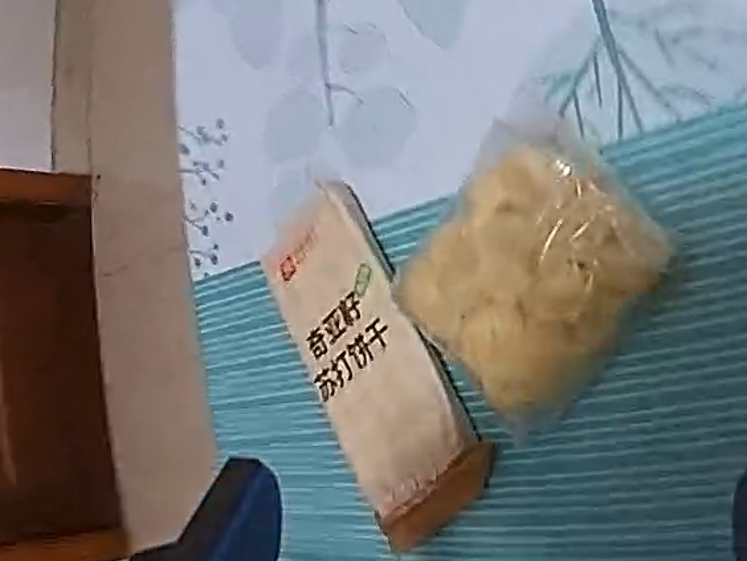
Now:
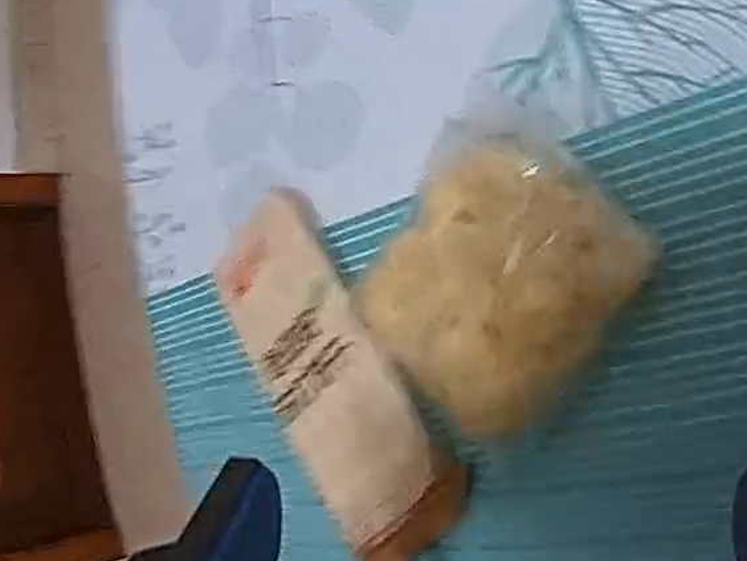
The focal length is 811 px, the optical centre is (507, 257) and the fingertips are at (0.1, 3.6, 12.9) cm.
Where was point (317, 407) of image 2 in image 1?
[352, 386]
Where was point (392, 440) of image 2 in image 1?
[421, 418]
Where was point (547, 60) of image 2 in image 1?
[585, 75]
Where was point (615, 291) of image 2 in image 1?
[636, 282]
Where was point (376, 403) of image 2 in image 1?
[408, 383]
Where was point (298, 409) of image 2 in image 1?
[335, 387]
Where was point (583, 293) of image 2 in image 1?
[607, 282]
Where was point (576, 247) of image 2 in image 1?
[604, 240]
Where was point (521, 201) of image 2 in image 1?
[556, 197]
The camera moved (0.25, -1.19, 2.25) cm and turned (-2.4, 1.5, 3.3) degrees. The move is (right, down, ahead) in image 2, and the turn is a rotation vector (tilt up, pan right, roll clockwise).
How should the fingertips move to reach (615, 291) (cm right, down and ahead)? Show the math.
Same point in image 1: (636, 282)
Lens distortion: small
Corrected for the turn = (636, 282) rotated by (2.4, -1.5, -3.3) degrees = (615, 241)
Shift in y = 241 - 291 = -50 px
Pixels from centre = 241 - 257 = -16 px
Depth = (focal length * move down - pixels from centre * move ahead) / shift = (811 * (-1.19) - (-16) * 2.25) / (-50) = (-965.09 - (-36)) / (-50) = -929.09 / (-50) = 18.6 cm
Right of the camera = (x - centre x) * depth / focal length = (615 - 507) * 18.6 / 811 = 2.5 cm
Down from the camera = (y - centre y) * depth / focal length = (291 - 257) * 18.6 / 811 = 0.8 cm
From the fingertips = (right, down, depth) - fingertips = (2.5, 0.8, 18.6) - (0.1, 3.6, 12.9) = (2.4, -2.8, 5.7) cm
Would the fingertips close on that exact spot? no
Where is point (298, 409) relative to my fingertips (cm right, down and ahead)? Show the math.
Same point in image 1: (335, 387)
Lens distortion: small
Corrected for the turn = (335, 387) rotated by (2.4, -1.5, -3.3) degrees = (321, 363)
Shift in y = 363 - 409 = -46 px
Pixels from centre = 363 - 257 = 106 px
Depth = (focal length * move down - pixels from centre * move ahead) / shift = (811 * (-1.19) - 106 * 2.25) / (-46) = (-965.09 - 238.5) / (-46) = -1203.59 / (-46) = 26.2 cm
Right of the camera ~ -7.0 cm
Down from the camera ~ 5.1 cm
From the fingertips = (right, down, depth) - fingertips = (-7.0, 5.1, 26.2) - (0.1, 3.6, 12.9) = (-7.1, 1.5, 13.3) cm
Would the fingertips close on that exact spot? no
